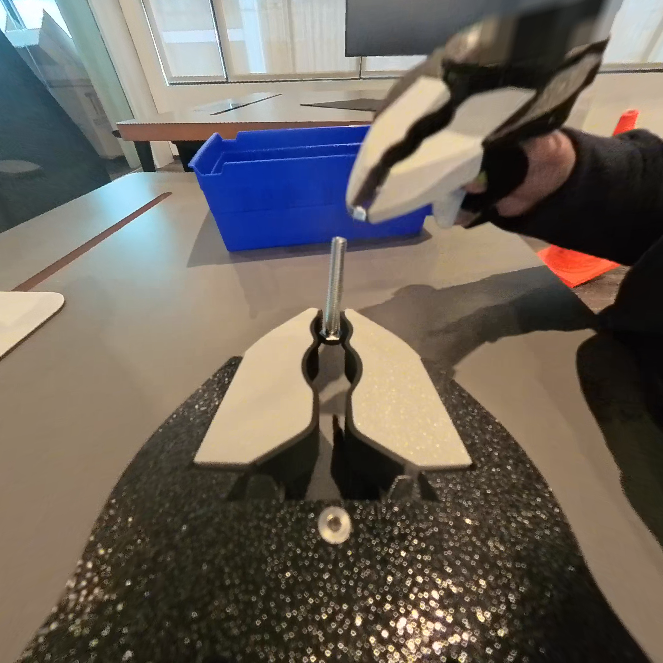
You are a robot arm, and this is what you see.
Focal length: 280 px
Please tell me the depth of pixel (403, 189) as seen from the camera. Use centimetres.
13
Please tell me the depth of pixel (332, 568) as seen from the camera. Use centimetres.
4
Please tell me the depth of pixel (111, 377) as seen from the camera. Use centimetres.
22
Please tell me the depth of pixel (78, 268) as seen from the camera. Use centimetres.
34
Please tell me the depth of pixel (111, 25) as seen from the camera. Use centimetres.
277
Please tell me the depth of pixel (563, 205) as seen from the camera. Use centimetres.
19
